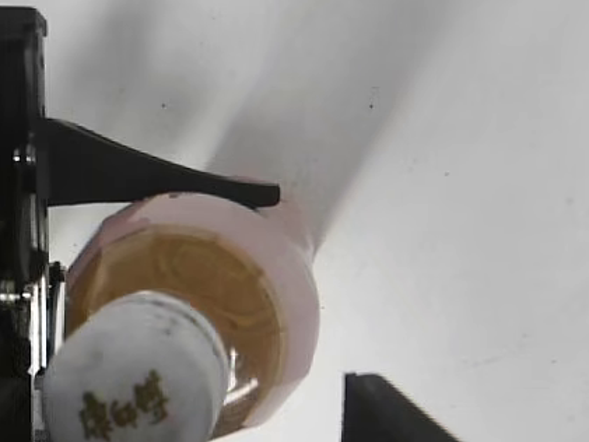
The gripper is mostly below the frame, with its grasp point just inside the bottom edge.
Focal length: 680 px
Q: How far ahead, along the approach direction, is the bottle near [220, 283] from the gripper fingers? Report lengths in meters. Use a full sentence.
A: In the pointing direction, the distance still to close between the jaws and the bottle near [220, 283] is 0.033 meters.
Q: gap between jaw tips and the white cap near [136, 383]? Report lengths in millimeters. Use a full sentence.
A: The gap between the jaw tips and the white cap near [136, 383] is about 18 millimeters.
